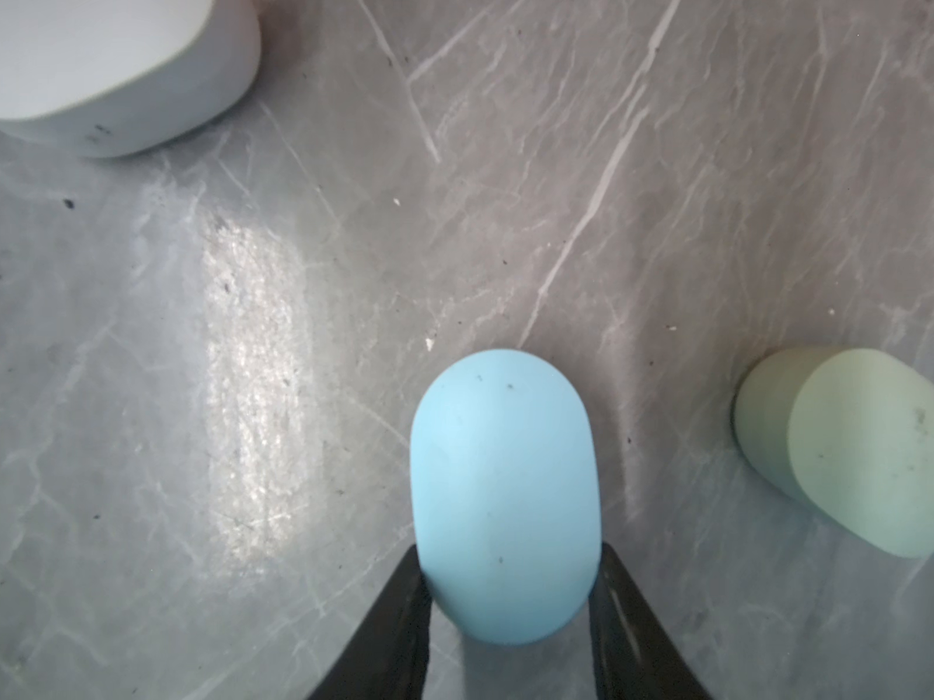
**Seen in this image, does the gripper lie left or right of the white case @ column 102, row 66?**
Right

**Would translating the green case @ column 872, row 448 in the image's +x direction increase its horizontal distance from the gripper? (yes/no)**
Yes

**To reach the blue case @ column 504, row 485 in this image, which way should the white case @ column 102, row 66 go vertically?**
Down

